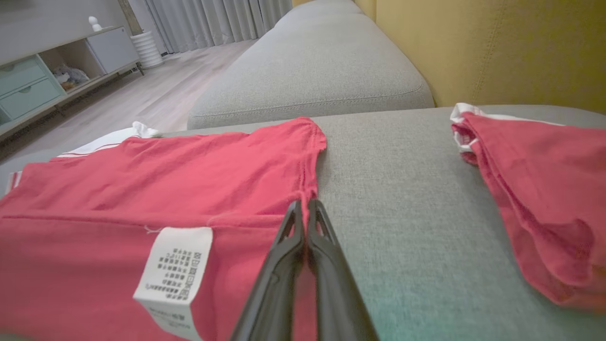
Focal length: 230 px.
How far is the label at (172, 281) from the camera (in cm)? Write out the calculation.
Physical span ~ 2.5 cm
Endpoints: (141, 278), (200, 284)
Apparent span = sqrt((200 - 141)**2 + (284 - 278)**2) = 59 px
Depth = focal length * physical span / apparent span = 230 * 2.5 / 59 = 9.7 cm
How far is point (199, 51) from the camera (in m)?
3.17
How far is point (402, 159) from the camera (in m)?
0.22
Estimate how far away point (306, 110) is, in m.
0.47
